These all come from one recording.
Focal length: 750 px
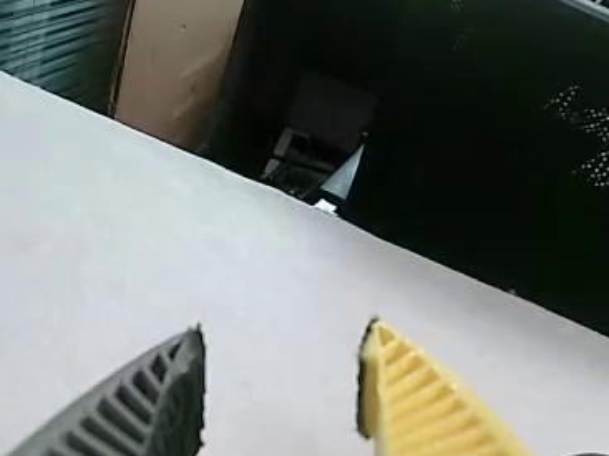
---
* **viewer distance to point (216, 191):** 525 millimetres
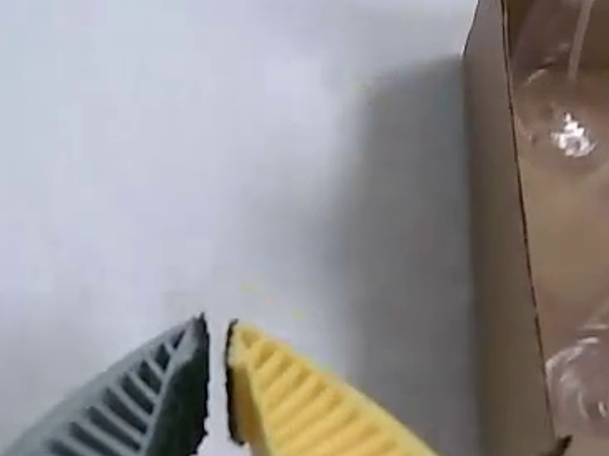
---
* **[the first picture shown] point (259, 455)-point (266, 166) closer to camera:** point (259, 455)
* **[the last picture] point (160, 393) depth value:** 106 millimetres
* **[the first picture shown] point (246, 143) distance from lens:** 2111 millimetres
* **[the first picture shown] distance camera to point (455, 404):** 109 millimetres
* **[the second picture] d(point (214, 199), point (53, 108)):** 71 millimetres
